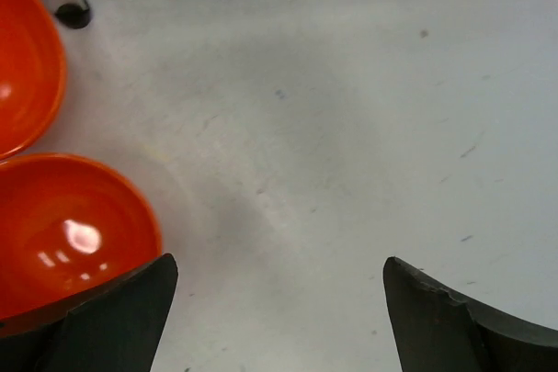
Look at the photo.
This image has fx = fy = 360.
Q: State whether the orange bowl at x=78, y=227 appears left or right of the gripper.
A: left
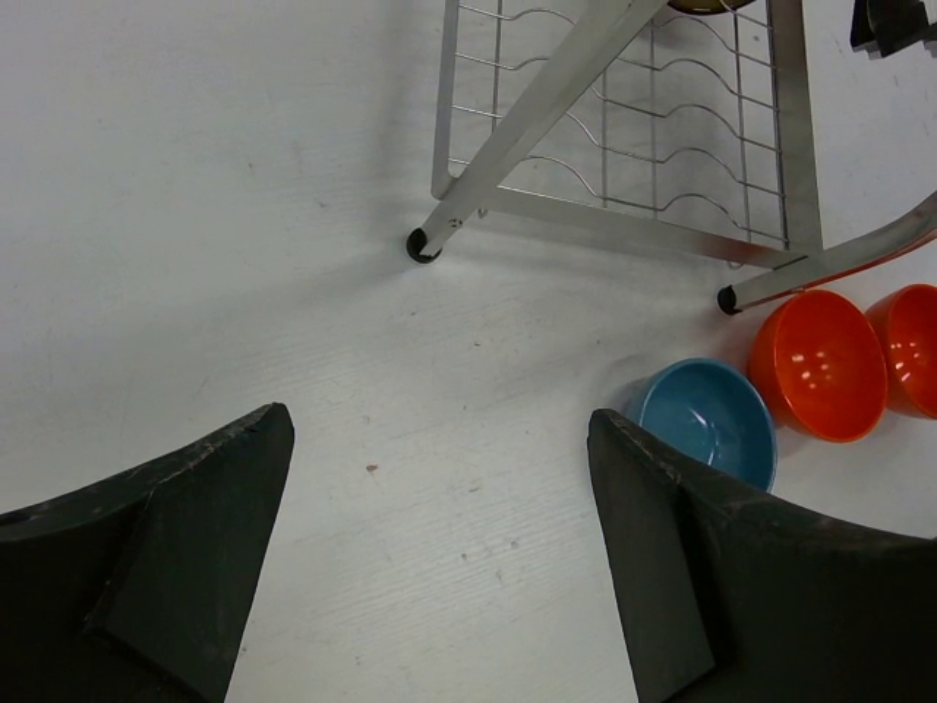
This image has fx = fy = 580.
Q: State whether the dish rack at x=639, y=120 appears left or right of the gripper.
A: right
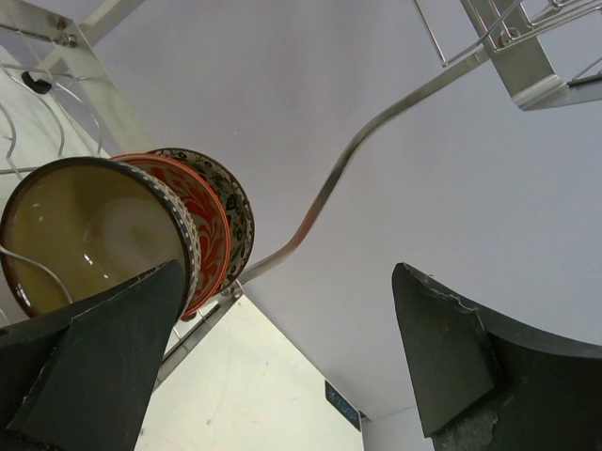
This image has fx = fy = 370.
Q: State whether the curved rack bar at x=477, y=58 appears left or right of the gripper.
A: right
